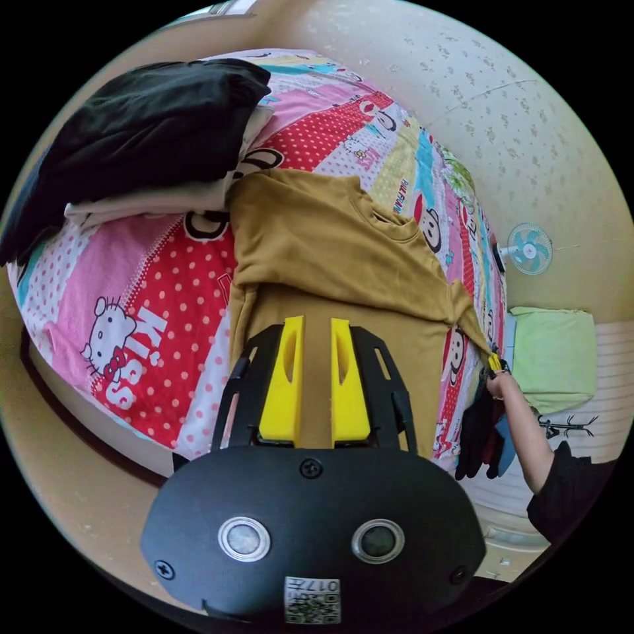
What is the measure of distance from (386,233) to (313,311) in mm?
256

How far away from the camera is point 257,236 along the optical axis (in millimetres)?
249

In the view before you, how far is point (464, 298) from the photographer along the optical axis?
537 mm

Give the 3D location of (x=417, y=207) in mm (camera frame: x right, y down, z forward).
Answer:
(317, -380, 492)

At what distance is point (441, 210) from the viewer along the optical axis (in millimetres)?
598

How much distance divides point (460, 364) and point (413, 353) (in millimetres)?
337

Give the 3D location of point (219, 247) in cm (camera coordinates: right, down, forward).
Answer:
(-14.7, -11.0, 23.7)

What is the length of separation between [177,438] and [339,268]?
364 mm

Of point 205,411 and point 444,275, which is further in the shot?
point 444,275

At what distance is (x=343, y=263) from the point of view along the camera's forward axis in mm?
315

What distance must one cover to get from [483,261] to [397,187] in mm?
829

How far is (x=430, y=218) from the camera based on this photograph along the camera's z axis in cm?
52.8

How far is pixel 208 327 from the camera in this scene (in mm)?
221

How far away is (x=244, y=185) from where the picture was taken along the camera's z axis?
227 millimetres

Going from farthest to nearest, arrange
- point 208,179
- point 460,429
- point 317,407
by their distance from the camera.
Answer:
1. point 460,429
2. point 317,407
3. point 208,179

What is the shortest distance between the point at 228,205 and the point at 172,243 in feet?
0.339

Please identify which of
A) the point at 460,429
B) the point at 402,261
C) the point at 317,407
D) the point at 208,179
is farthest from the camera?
the point at 460,429

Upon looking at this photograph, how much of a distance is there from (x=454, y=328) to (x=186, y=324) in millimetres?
723

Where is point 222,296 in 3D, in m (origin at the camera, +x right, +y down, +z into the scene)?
(-0.134, -0.037, 0.233)

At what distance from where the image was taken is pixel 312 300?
30.5 centimetres

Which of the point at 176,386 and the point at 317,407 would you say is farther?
the point at 317,407

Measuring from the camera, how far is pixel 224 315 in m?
0.233

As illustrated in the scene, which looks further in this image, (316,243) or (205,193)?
(316,243)
